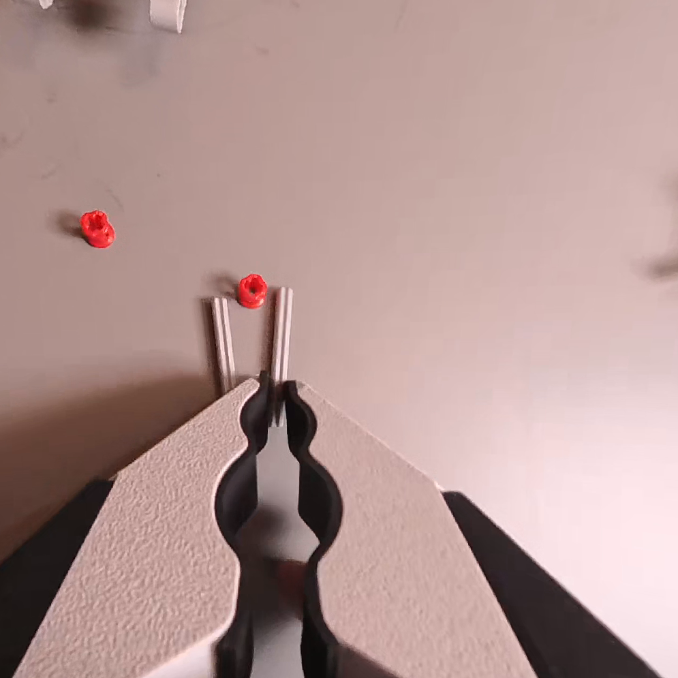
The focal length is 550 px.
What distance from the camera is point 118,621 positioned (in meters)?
0.064

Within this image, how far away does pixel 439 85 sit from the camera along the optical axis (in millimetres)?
187

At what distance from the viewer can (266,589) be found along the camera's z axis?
14.1 centimetres

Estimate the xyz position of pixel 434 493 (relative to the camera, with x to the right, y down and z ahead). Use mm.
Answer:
(16, 27, 93)

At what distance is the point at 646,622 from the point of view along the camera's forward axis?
16.2 centimetres

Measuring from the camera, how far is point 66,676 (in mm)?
56

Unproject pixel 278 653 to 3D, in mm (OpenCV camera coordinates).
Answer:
(-17, 87, 137)

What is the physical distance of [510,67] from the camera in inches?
7.64

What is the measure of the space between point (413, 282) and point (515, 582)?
0.108 meters

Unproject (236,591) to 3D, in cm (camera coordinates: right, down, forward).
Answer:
(-1.4, 3.5, 7.0)

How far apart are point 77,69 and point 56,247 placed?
0.170ft

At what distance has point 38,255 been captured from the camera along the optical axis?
0.149 m

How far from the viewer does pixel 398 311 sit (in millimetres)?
168

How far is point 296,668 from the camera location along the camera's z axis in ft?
0.451
